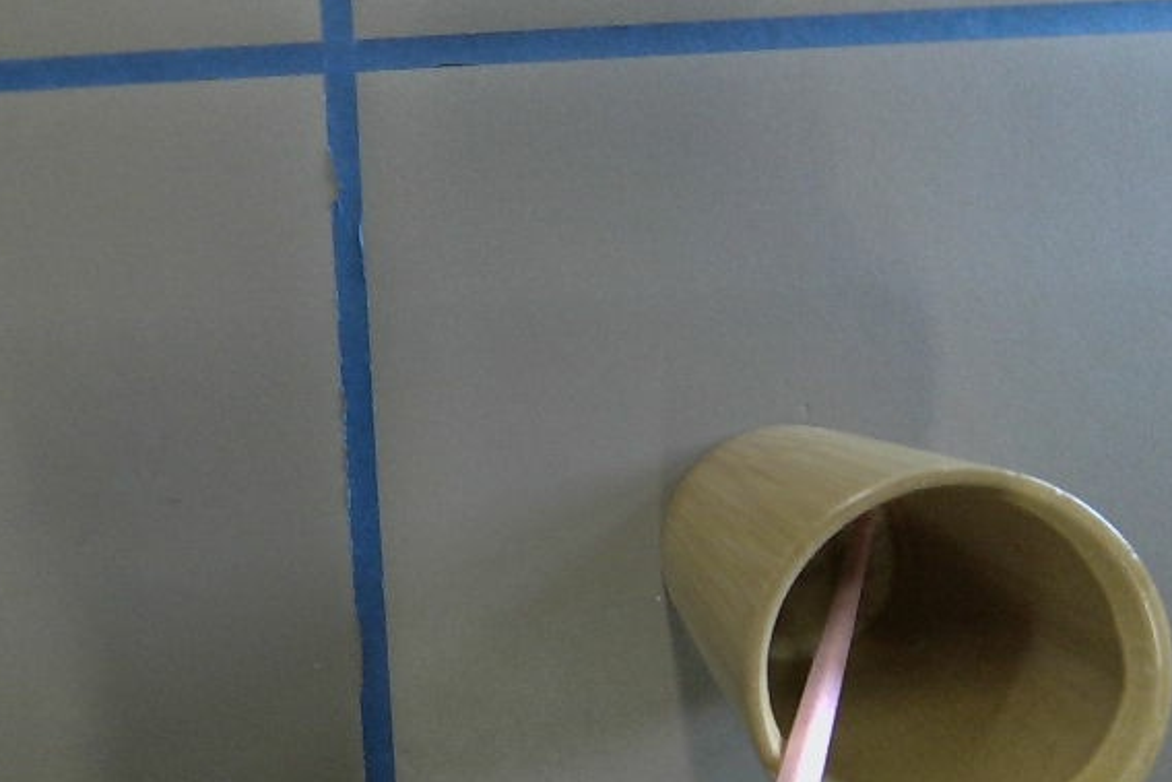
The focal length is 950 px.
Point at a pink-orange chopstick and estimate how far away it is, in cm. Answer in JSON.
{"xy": [822, 702], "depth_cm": 19.6}
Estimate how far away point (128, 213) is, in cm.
30.2
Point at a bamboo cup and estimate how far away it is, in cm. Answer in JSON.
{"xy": [735, 547], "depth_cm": 21.5}
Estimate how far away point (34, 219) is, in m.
0.301
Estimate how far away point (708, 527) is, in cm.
24.5
